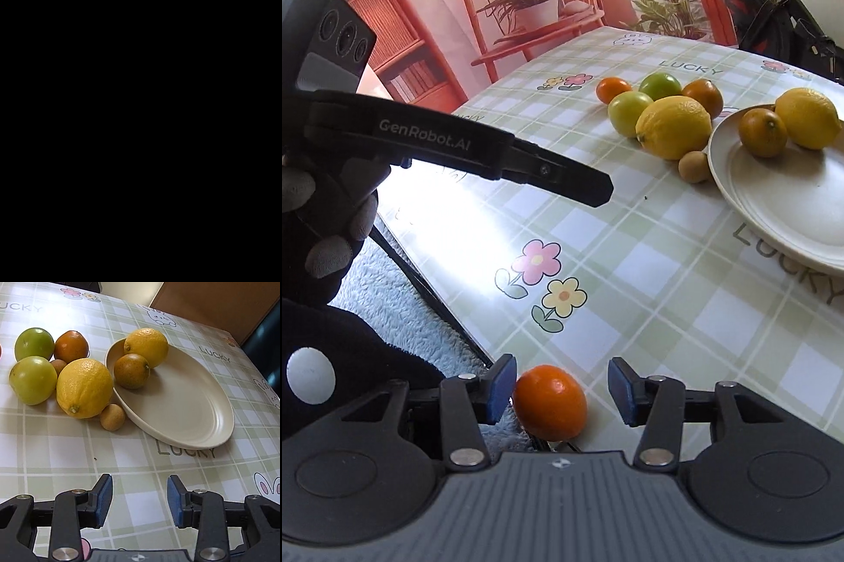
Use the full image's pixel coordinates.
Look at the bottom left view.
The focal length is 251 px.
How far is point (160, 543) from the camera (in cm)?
20.6
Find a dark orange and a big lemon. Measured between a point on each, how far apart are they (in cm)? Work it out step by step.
Dark orange: at (132, 370), depth ~ 28.2 cm
Big lemon: at (84, 387), depth ~ 21.5 cm
Offset across the image ~ 4.9 cm
Depth offset = 28.2 - 21.5 = 6.7 cm
Straight-line distance = sqrt(offset across the image**2 + depth offset**2) = sqrt(4.9**2 + 6.7**2) = 8.3 cm
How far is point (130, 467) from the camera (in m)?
0.24
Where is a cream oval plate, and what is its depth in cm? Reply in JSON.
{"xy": [194, 409], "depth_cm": 34.4}
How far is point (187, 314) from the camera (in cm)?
70.8
